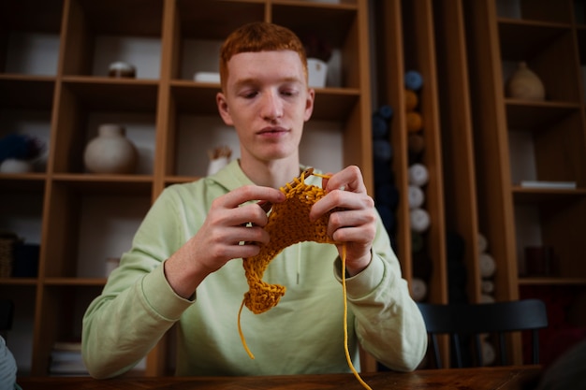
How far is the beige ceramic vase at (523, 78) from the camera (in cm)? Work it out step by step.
Edge pixels: (524, 61), (524, 99)
Physical size ~ 18.5 cm
Apparent size = 99 - 61 = 38 px
Focal length ~ 440 px
Distance = focal length * physical size / apparent size = 440 * 18.5 / 38 = 214.2 cm
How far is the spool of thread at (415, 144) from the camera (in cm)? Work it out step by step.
Edge pixels: (416, 133), (416, 153)
Physical size ~ 9.3 cm
Apparent size = 153 - 133 = 20 px
Distance = focal length * physical size / apparent size = 440 * 9.3 / 20 = 204.6 cm
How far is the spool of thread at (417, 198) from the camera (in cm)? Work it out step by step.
Edge pixels: (414, 184), (414, 208)
Physical size ~ 10.7 cm
Apparent size = 208 - 184 = 24 px
Distance = focal length * physical size / apparent size = 440 * 10.7 / 24 = 196.2 cm
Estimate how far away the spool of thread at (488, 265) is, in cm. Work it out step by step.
Edge pixels: (486, 253), (489, 277)
Physical size ~ 11.1 cm
Apparent size = sqrt((489 - 486)**2 + (277 - 253)**2) = 24 px
Distance = focal length * physical size / apparent size = 440 * 11.1 / 24 = 203.5 cm
